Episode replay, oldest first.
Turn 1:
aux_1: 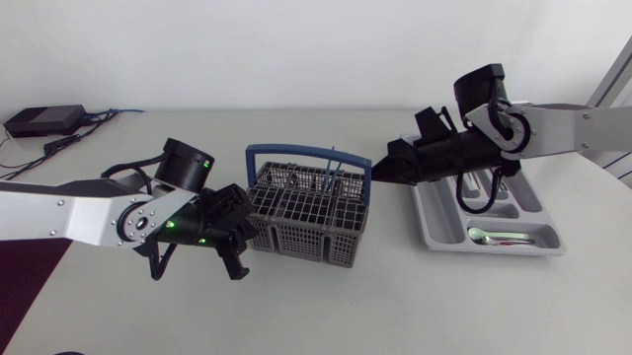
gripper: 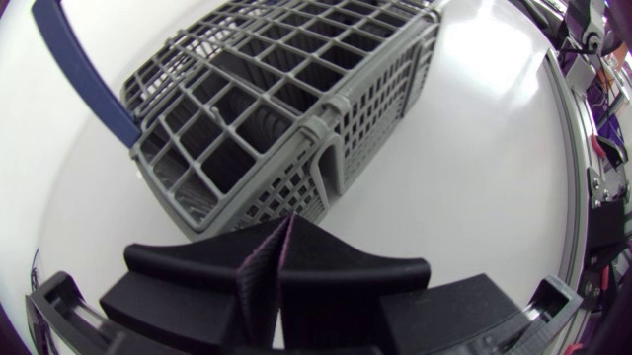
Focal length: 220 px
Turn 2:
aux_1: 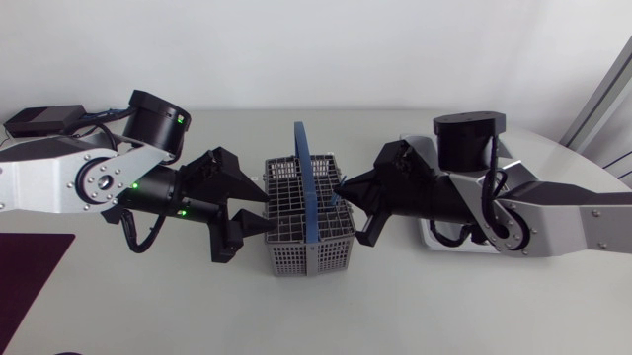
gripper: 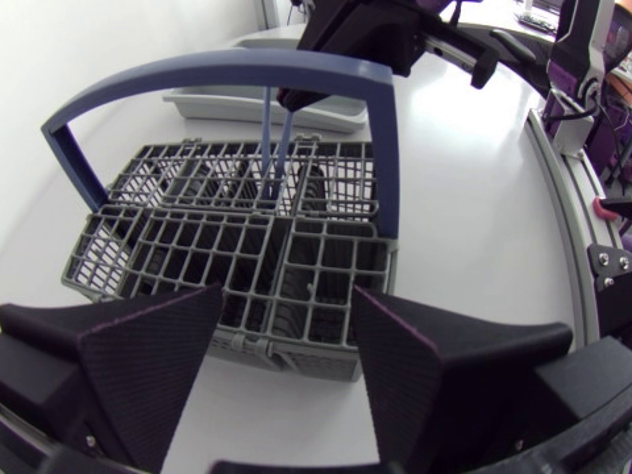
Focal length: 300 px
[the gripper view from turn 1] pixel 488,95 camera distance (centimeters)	19.9
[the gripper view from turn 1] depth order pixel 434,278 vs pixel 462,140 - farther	pixel 462,140
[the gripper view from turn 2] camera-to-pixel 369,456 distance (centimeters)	18.4
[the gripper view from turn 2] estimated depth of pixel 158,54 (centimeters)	65.6
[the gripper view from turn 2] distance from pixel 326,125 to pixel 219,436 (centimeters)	38.7
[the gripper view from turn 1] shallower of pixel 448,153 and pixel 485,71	pixel 448,153
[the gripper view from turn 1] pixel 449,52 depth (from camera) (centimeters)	23.9
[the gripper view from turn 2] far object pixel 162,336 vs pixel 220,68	pixel 220,68
